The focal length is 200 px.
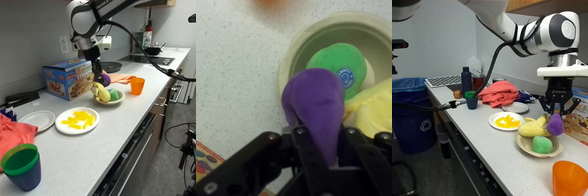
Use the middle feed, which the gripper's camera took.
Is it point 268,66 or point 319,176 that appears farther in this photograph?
point 268,66

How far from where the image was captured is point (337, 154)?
135 mm

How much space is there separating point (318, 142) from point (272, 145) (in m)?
0.033

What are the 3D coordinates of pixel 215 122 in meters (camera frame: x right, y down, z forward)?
(-0.109, 0.035, 0.268)

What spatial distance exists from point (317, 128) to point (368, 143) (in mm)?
31

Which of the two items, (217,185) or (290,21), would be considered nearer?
(217,185)

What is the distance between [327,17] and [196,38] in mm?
175

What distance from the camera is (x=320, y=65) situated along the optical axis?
20.5 centimetres

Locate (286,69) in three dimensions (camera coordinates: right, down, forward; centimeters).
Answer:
(-0.9, -3.3, 22.8)

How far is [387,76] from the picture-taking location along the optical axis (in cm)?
24.9

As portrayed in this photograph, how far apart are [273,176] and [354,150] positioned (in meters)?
0.050

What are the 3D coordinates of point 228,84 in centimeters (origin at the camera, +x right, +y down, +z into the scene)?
(-8.9, -1.8, 26.5)

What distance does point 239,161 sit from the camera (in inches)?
3.79

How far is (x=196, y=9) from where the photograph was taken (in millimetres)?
260

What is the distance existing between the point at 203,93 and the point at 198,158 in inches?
3.47

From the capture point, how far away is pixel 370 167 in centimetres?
9.1

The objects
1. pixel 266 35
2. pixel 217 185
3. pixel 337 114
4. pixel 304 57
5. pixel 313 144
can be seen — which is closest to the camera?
pixel 217 185

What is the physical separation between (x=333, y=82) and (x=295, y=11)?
0.151 metres

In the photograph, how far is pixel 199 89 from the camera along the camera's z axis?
0.266 metres

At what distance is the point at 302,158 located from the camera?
0.308 feet

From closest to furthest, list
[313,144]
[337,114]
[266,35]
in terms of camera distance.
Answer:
[313,144], [337,114], [266,35]

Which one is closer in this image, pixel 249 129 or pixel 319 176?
pixel 319 176

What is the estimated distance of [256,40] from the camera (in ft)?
0.860
